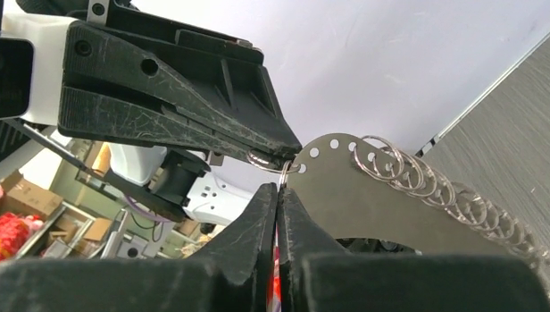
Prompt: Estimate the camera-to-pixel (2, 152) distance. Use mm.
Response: 4035 mm

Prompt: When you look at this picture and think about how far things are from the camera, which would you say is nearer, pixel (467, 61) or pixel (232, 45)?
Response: pixel (232, 45)

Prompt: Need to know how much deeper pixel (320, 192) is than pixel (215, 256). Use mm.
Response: 81 mm

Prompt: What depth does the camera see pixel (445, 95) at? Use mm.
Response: 708 mm

